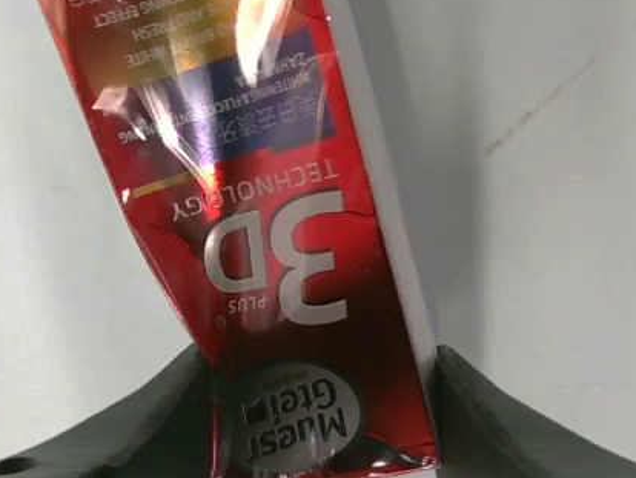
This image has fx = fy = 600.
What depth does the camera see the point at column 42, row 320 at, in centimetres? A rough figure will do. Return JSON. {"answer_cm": 19}
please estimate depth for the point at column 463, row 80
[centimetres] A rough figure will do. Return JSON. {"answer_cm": 15}
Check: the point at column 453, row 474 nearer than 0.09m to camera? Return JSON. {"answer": false}
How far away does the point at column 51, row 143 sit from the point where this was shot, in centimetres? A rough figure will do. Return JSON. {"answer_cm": 18}
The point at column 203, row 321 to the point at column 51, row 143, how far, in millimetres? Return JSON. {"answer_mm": 87}
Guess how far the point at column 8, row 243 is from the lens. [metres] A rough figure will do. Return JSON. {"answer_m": 0.18}
